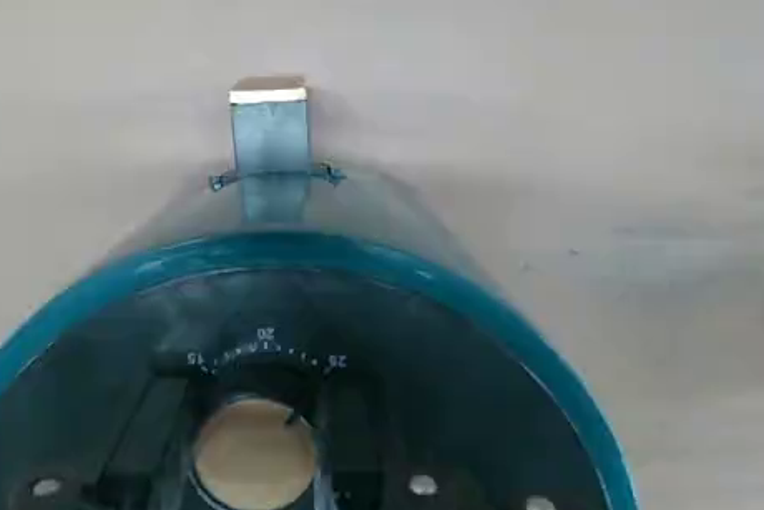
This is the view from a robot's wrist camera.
### i wonder if the knob @ (256,452) is wider than 70 millimeters
(yes/no)
no

### Say the depth of the knob @ (256,452). Answer in millimeters.
155

